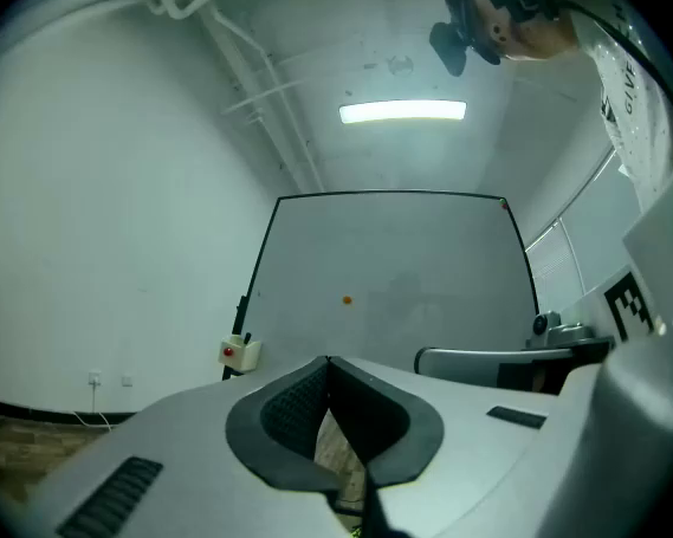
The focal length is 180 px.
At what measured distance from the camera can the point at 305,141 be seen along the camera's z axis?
2.575 metres

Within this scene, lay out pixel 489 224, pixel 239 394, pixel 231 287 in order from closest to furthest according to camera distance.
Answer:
pixel 239 394
pixel 489 224
pixel 231 287

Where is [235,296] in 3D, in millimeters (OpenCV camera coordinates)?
(-1304, 354, 2106)

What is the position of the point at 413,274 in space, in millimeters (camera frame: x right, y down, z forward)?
(328, 25, 733)

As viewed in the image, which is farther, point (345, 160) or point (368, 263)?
point (345, 160)

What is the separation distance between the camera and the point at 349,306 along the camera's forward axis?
2.367 ft

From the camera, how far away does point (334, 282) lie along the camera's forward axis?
77.4 centimetres

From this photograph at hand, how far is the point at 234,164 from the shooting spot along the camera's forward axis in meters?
1.887

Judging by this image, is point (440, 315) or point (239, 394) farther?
point (440, 315)

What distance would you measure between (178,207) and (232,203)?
737 mm

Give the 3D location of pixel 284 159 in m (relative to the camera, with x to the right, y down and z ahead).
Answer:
(-0.801, -1.741, 2.486)

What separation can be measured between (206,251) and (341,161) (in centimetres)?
257.7

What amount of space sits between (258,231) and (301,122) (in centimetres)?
182.4

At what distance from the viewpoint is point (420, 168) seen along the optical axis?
2720 mm

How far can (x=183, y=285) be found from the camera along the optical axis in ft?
4.583

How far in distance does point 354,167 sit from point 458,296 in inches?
118.29

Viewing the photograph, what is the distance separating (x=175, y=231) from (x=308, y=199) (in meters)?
1.348

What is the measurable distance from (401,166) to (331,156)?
1.215 m

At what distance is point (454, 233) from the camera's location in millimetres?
781

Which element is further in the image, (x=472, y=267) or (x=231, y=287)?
(x=231, y=287)

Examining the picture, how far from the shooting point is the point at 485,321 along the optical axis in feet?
1.980

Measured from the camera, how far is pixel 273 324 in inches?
28.93

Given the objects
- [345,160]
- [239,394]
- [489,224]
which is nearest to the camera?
[239,394]
